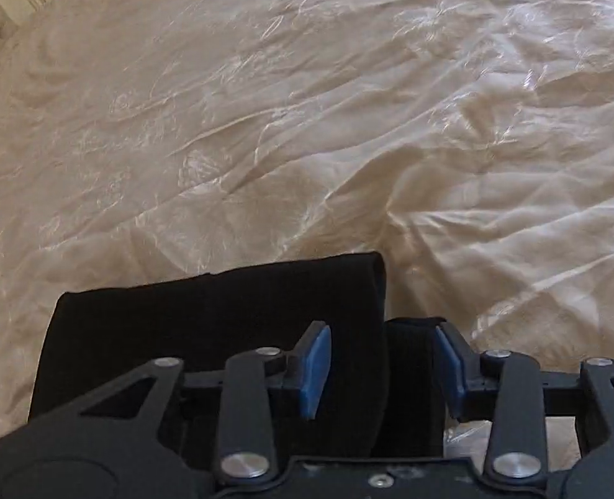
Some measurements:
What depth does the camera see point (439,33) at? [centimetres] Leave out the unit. 32.6
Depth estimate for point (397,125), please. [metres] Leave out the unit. 0.298
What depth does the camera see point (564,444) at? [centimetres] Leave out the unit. 14.9
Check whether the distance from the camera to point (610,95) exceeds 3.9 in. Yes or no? Yes
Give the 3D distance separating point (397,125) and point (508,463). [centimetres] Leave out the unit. 27.1
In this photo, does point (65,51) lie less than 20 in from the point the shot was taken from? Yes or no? No
